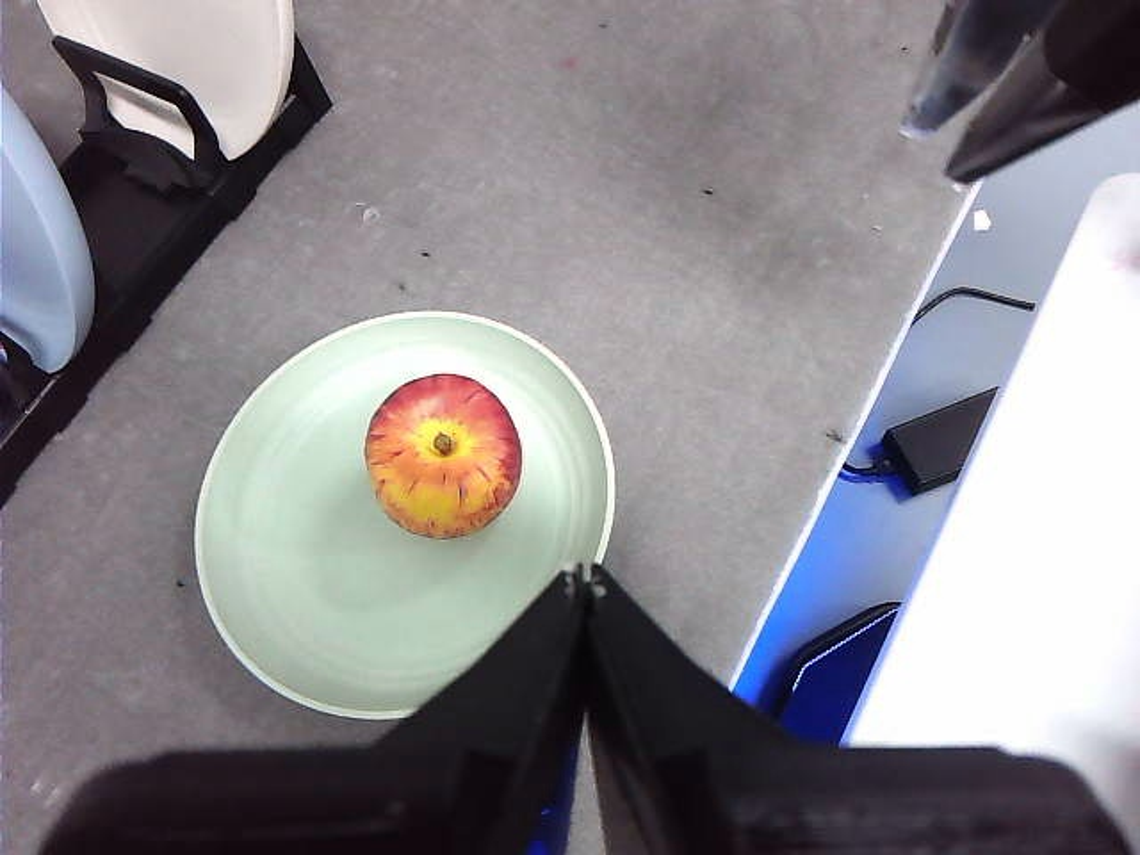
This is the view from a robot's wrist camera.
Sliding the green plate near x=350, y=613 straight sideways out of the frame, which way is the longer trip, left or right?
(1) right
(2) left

(1)

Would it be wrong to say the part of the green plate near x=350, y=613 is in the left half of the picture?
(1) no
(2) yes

(1)

